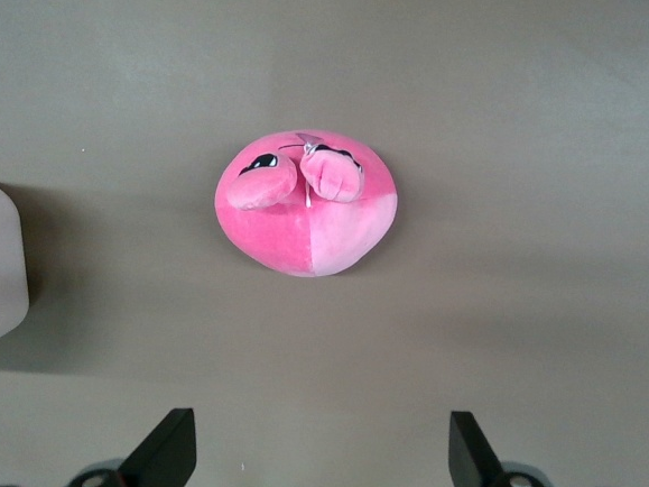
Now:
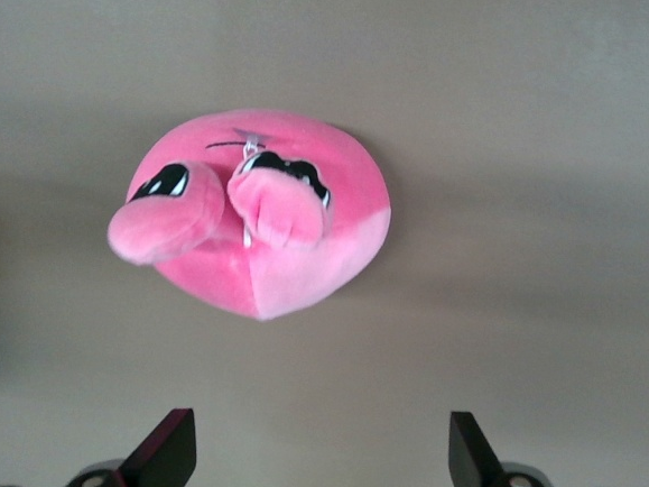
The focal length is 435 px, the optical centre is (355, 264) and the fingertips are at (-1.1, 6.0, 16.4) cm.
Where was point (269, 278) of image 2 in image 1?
[321, 231]
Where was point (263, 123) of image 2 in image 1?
[314, 133]
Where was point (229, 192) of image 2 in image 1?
[301, 166]
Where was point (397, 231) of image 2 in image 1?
[401, 220]
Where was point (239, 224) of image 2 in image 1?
[302, 193]
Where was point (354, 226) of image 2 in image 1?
[375, 199]
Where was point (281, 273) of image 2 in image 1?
[329, 228]
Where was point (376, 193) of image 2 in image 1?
[387, 181]
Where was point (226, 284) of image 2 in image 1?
[291, 237]
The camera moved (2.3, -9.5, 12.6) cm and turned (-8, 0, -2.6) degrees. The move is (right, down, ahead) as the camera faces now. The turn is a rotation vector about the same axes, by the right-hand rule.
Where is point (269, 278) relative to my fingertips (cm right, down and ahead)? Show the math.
Same point in image 1: (321, 231)
Lens distortion: small
Without the rotation = (321, 231) rotated by (8, 0, 2.6) degrees = (323, 167)
Shift in y = 167 - 278 = -111 px
Pixels from centre = 167 - 264 = -97 px
Depth = (focal length * move down - pixels from centre * move ahead) / shift = (435 * (-9.5) - (-97) * 12.6) / (-111) = (-4132.5 - (-1222.2)) / (-111) = -2910.3 / (-111) = 26.2 cm
Right of the camera = (x - centre x) * depth / focal length = (269 - 355) * 26.2 / 435 = -5.2 cm
Down from the camera = (y - centre y) * depth / focal length = (278 - 264) * 26.2 / 435 = 0.8 cm
Offset = (right, down, depth) - fingertips = (-5.2, 0.8, 26.2) - (-1.1, 6.0, 16.4) = (-4.1, -5.2, 9.8) cm
Between the fingers? no
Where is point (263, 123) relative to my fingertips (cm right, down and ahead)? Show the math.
Same point in image 1: (314, 133)
Lens distortion: small
Without the rotation = (314, 133) rotated by (8, 0, 2.6) degrees = (319, 62)
Shift in y = 62 - 123 = -61 px
Pixels from centre = 62 - 264 = -202 px
Depth = (focal length * move down - pixels from centre * move ahead) / shift = (435 * (-9.5) - (-202) * 12.6) / (-61) = (-4132.5 - (-2545.2)) / (-61) = -1587.3 / (-61) = 26.0 cm
Right of the camera = (x - centre x) * depth / focal length = (263 - 355) * 26.0 / 435 = -5.5 cm
Down from the camera = (y - centre y) * depth / focal length = (123 - 264) * 26.0 / 435 = -8.4 cm
Offset = (right, down, depth) - fingertips = (-5.5, -8.4, 26.0) - (-1.1, 6.0, 16.4) = (-4.4, -14.4, 9.6) cm
Between the fingers? no
